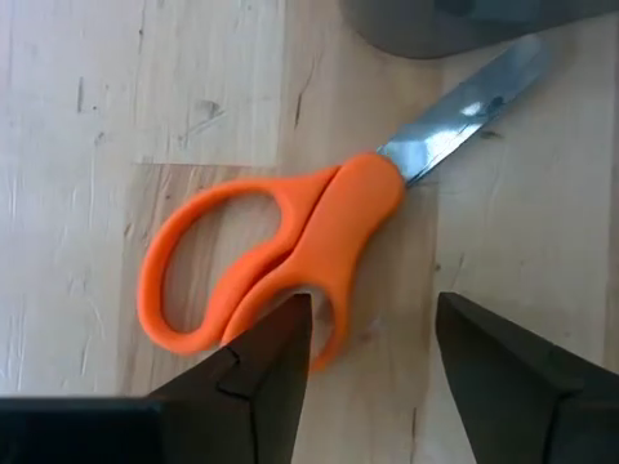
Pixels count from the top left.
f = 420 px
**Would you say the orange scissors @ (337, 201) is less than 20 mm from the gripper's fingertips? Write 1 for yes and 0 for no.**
0

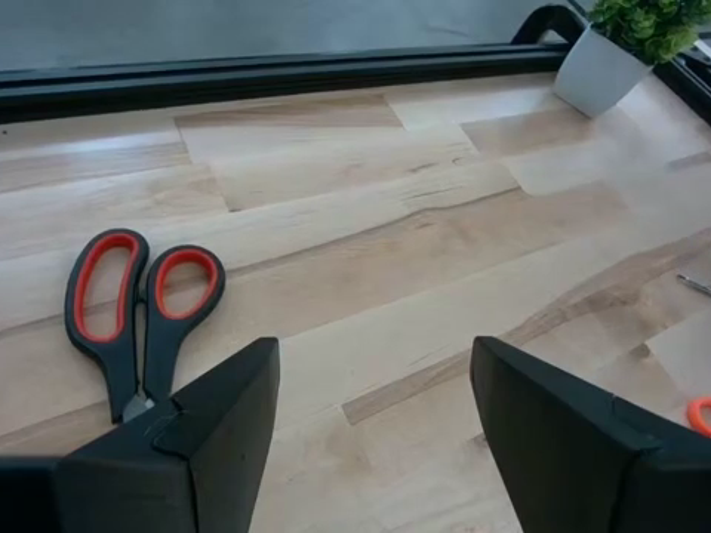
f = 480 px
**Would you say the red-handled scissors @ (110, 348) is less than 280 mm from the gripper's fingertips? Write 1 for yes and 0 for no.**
1

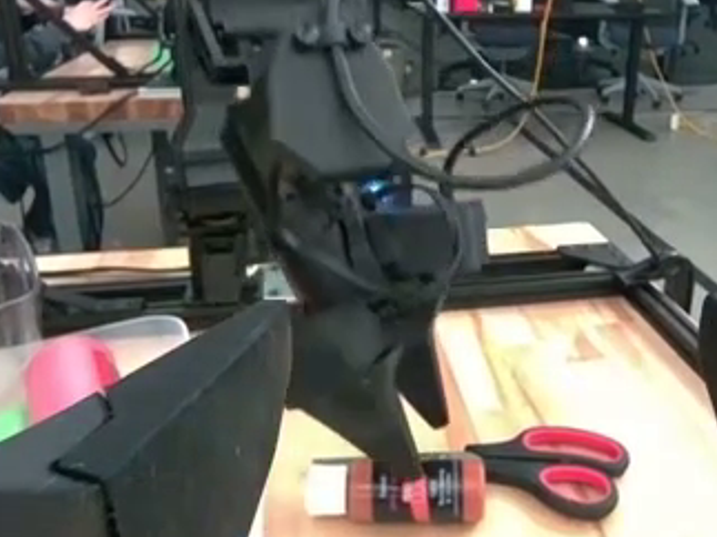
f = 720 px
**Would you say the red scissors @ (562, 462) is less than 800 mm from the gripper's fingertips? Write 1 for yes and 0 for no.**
1

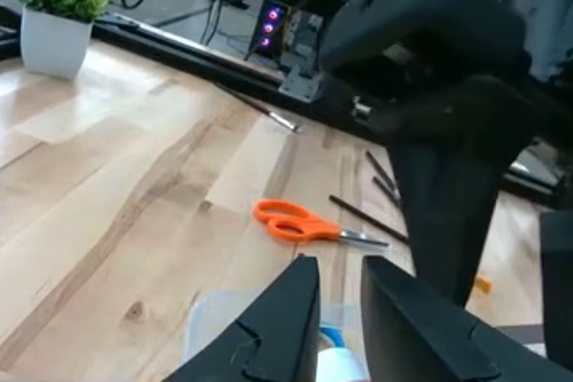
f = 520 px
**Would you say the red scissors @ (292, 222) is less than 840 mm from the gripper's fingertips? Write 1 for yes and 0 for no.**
1

